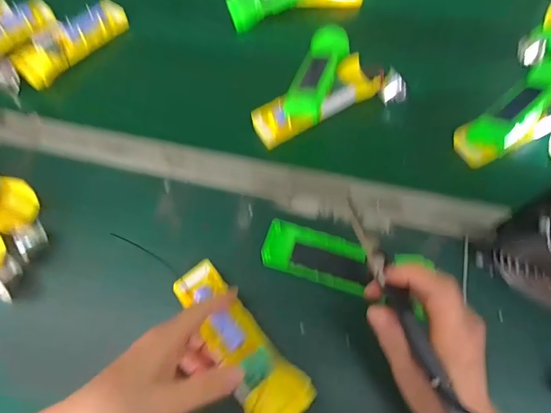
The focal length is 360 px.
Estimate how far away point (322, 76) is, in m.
0.421
